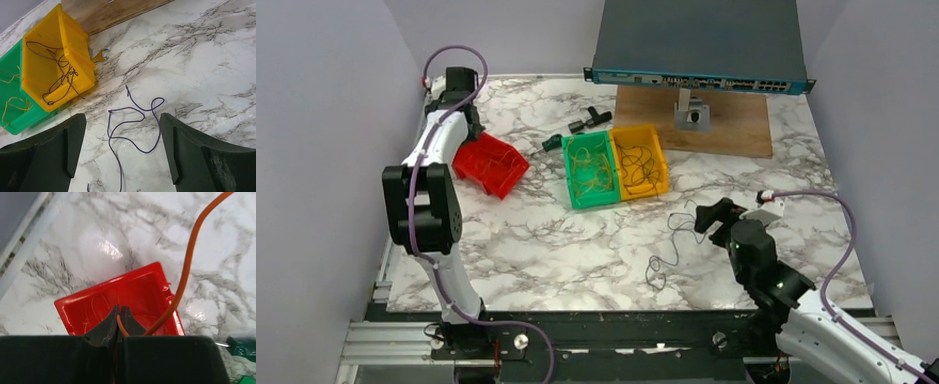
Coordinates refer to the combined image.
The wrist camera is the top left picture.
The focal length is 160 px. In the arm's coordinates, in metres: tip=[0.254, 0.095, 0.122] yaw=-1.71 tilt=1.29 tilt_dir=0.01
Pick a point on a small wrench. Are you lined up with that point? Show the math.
Small wrench: at (100, 55)
Where the gripper would land if it went straight down: (157, 133)
Offset right in the picture: about -0.111 m
Offset up in the picture: about 0.173 m
Picture right, in the arm's axes = (cos(yaw), sin(yaw)) = (cos(-1.71), sin(-1.71)) = (-0.139, -0.990)
Picture up, in the arm's axes = (-sin(yaw), cos(yaw)) = (0.990, -0.139)
Move = offset right * picture right + offset up * picture up = -0.111 * (-0.139, -0.990) + 0.173 * (0.990, -0.139) = (0.187, 0.086) m
New position = tip + move = (0.254, 0.095) + (0.187, 0.086) = (0.441, 0.181) m
Distance to move = sqrt(0.187^2 + 0.086^2) = 0.206 m
Lined up (within 0.02 m)? 0.206 >= 0.02, so no
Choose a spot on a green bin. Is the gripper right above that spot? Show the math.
Green bin: at (16, 120)
Where the gripper would land if it went straight down: (157, 133)
Offset right in the picture: about -0.292 m
Offset up in the picture: about 0.042 m
Picture right, in the arm's axes = (cos(yaw), sin(yaw)) = (cos(-1.71), sin(-1.71)) = (-0.139, -0.990)
Picture up, in the arm's axes = (-sin(yaw), cos(yaw)) = (0.990, -0.139)
Move = offset right * picture right + offset up * picture up = -0.292 * (-0.139, -0.990) + 0.042 * (0.990, -0.139) = (0.082, 0.283) m
New position = tip + move = (0.254, 0.095) + (0.082, 0.283) = (0.336, 0.378) m
Distance to move = sqrt(0.082^2 + 0.283^2) = 0.295 m
Lined up (within 0.02 m)? 0.295 >= 0.02, so no
